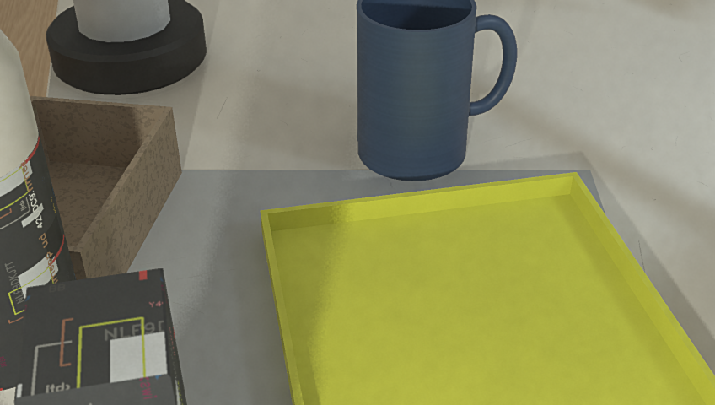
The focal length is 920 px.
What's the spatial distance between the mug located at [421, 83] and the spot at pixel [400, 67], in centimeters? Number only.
1.7
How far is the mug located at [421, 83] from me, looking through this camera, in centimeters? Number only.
58.1
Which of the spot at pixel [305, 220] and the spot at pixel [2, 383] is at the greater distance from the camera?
spot at pixel [305, 220]
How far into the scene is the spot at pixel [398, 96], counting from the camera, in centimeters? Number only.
58.9
